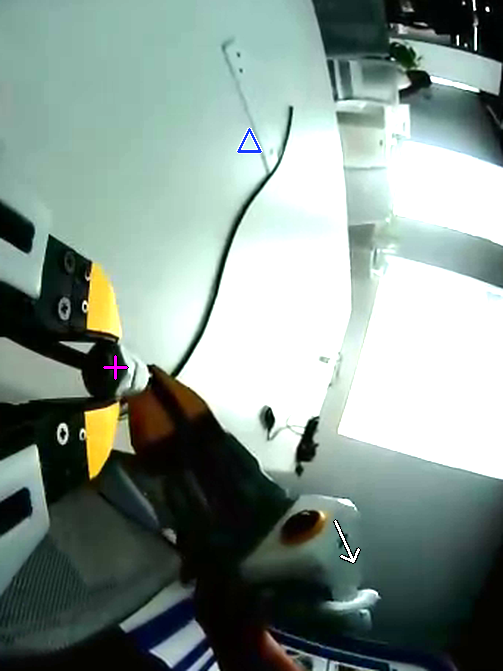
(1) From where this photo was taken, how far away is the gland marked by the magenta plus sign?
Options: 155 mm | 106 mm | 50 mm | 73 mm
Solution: 106 mm
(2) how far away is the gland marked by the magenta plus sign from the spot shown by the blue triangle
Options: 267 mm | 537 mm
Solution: 537 mm
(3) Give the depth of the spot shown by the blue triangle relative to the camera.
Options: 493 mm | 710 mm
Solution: 493 mm
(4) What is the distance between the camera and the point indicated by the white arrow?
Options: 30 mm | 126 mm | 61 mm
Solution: 126 mm
